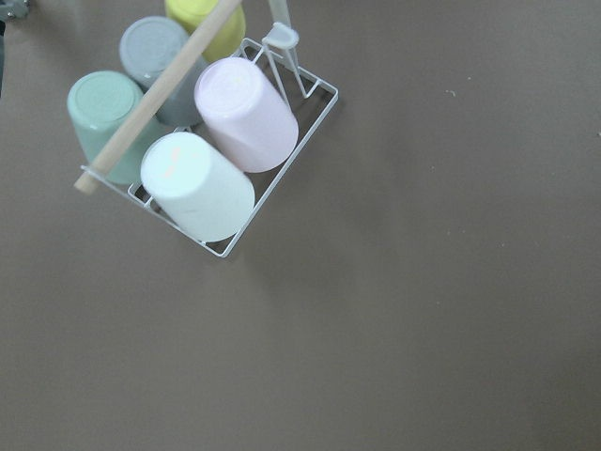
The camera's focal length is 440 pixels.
Is it the case that the surface at [104, 195] is closer to the camera than the surface at [218, 115]? Write 1 for yes and 0 for no.
Answer: 0
farther from camera: the surface at [288, 29] or the surface at [470, 228]? Answer in a sentence.
Answer: Of the surface at [288, 29] and the surface at [470, 228], the more remote from the camera is the surface at [470, 228].
What's the distance to the surface at [588, 404] from the camera position in cm? Answer in a sentence.
Answer: From the viewpoint of this photo, the surface at [588, 404] is 41.5cm away.
In this photo, does the surface at [111, 302] lie less than 20cm from the point the shot was taken from? Write 1 for yes and 0 for no.
Answer: 0
